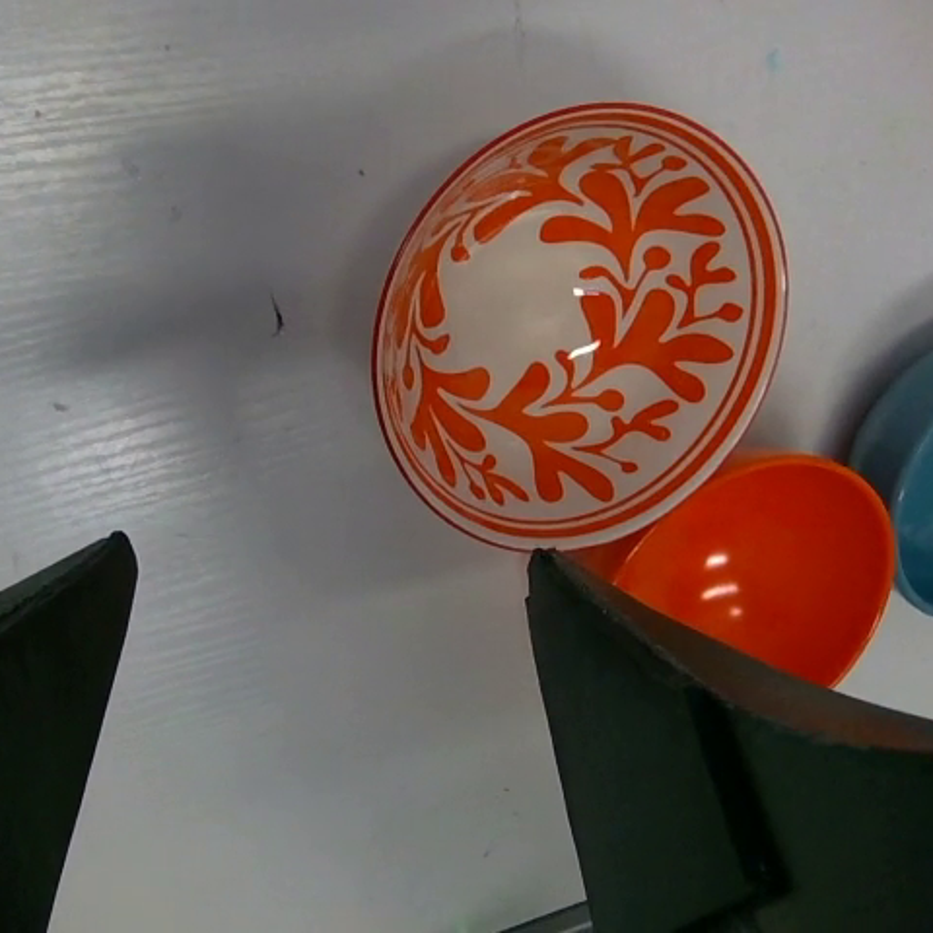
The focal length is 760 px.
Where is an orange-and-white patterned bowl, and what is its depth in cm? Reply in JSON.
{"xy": [580, 325], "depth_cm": 23.7}
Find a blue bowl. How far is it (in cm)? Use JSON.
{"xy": [916, 451], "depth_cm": 25.4}
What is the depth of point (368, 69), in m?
0.210
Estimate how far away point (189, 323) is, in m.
0.224
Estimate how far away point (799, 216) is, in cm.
25.8
